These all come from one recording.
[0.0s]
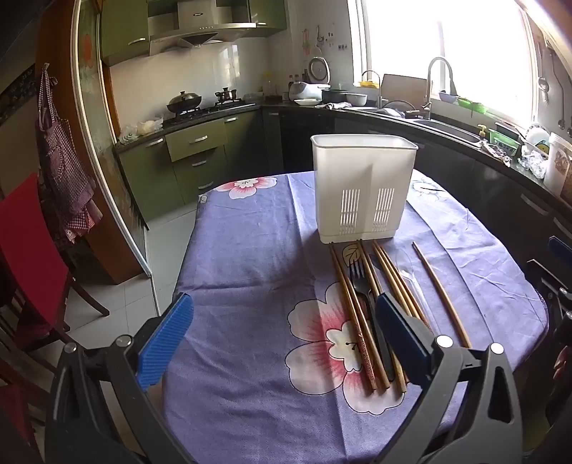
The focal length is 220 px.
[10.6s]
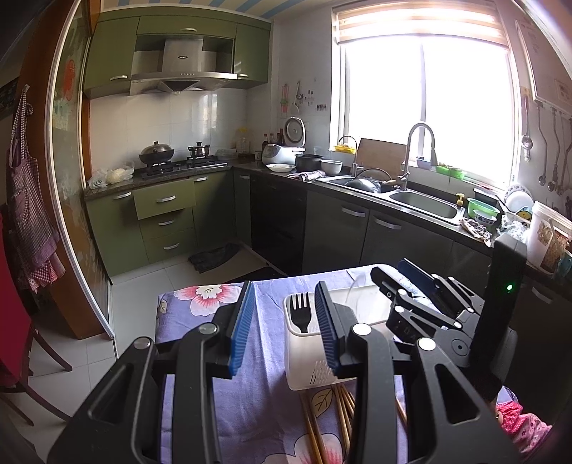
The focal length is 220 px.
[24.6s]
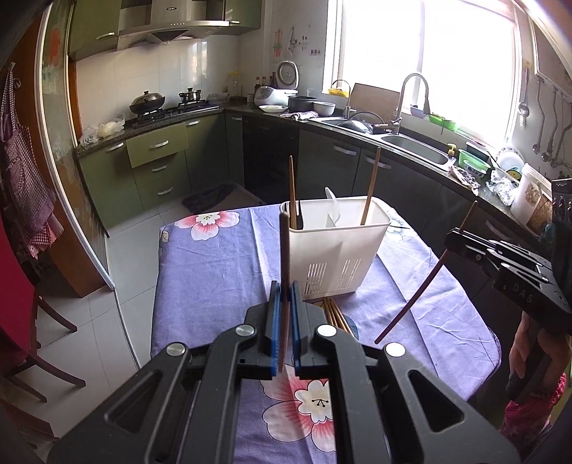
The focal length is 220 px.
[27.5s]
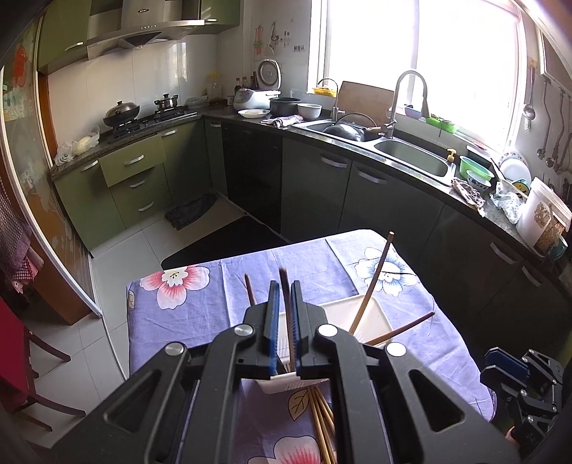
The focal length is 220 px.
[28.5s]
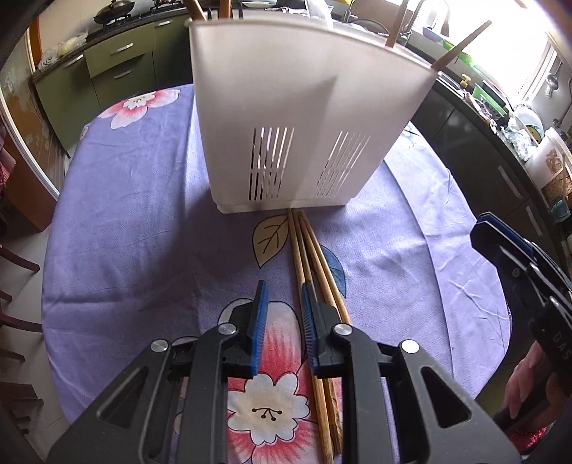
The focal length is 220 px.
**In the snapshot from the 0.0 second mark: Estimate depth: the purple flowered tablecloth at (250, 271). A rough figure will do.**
307 millimetres

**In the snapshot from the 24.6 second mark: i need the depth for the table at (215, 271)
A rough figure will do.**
390 millimetres

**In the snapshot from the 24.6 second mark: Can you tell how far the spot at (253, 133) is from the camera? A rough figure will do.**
1461 millimetres

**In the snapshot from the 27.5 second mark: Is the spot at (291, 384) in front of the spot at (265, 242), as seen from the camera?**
yes

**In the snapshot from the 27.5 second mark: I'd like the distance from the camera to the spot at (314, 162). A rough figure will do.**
963 millimetres

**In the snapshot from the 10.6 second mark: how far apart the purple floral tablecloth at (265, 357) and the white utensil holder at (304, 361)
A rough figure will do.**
133 millimetres

